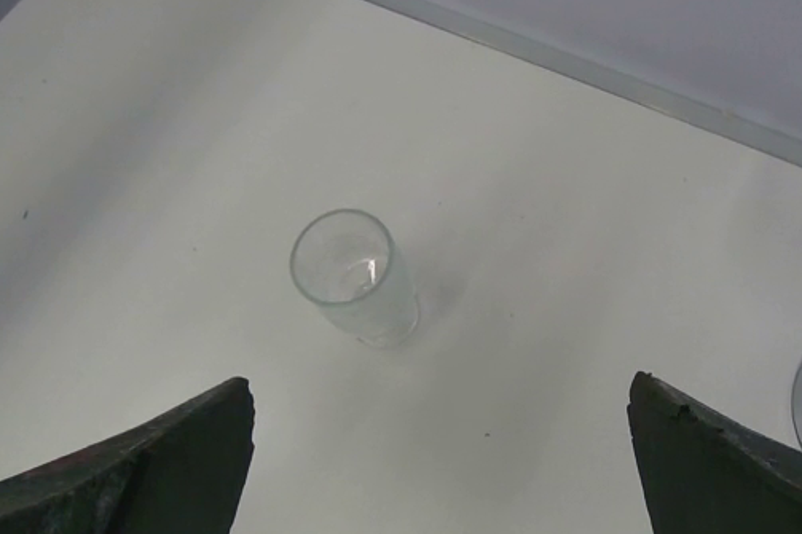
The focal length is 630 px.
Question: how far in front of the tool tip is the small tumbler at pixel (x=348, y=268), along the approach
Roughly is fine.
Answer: Roughly 23cm.

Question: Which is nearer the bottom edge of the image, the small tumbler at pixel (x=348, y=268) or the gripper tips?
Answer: The gripper tips.

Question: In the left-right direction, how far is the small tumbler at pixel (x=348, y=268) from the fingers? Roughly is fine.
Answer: Left 8cm.

